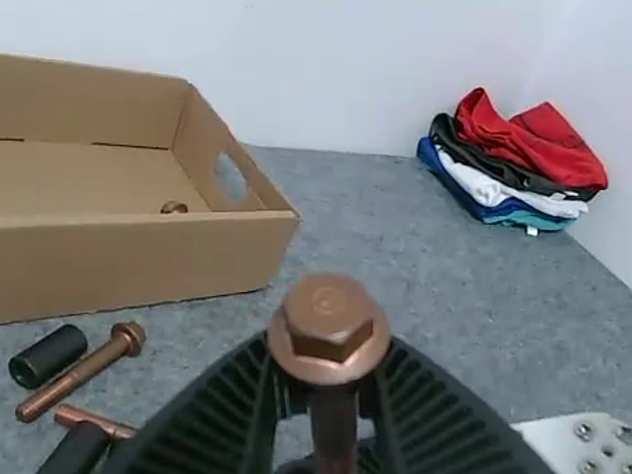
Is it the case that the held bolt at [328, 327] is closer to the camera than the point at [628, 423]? yes
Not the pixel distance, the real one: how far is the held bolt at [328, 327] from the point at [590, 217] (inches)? Around 27.6 in, point to point.
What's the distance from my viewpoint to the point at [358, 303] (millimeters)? Close to 109 mm.
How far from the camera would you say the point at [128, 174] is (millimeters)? Roughly 496 mm from the viewpoint.
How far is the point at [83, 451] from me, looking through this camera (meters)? Somewhere near 0.284 m.
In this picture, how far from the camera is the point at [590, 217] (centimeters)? Maybe 72.4 cm.
